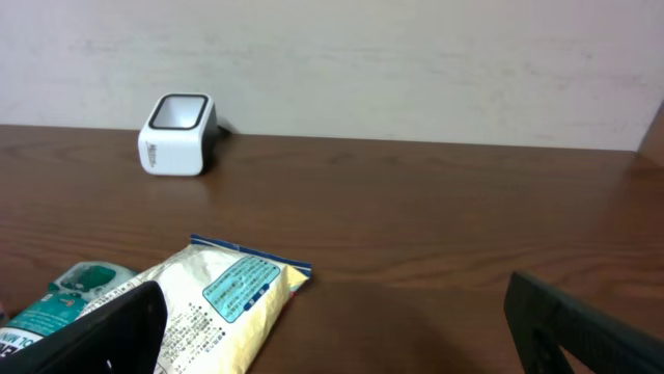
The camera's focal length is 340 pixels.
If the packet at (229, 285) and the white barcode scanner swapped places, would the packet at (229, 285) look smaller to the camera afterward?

Yes.

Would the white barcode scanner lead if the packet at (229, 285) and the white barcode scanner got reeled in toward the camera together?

No.

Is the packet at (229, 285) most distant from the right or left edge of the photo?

Right.

